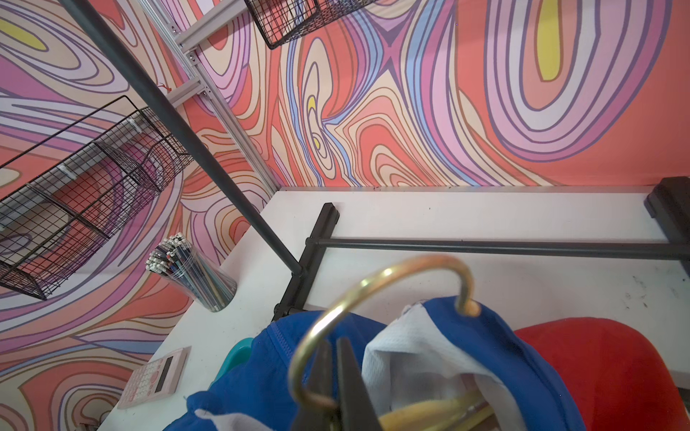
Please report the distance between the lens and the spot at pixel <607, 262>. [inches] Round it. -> 13
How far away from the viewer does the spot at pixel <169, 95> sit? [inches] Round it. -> 24
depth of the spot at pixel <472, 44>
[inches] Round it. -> 15
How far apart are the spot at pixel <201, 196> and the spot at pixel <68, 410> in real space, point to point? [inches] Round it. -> 20
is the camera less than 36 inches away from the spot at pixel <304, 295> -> Yes
